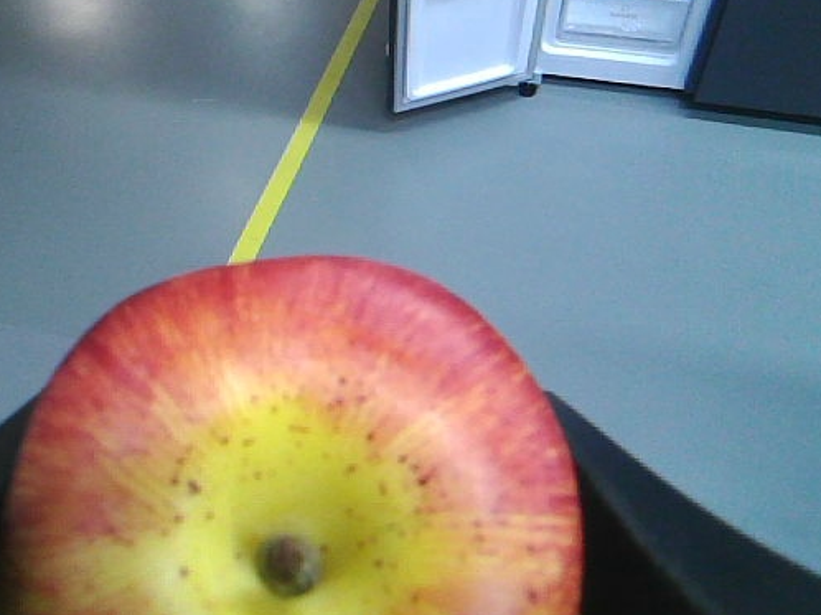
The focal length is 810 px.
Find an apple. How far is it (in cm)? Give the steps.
Position in the image: (292, 459)
Opposite edges: (18, 460), (571, 460)
Apparent span = 571 − 18 = 553 px
Real span ≈ 6.1 cm
Depth = focal length × real span / apparent span = 810 × 6.1 / 553 = 8.9 cm
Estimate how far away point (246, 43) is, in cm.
237.0
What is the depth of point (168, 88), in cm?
223.3
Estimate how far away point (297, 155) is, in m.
1.987
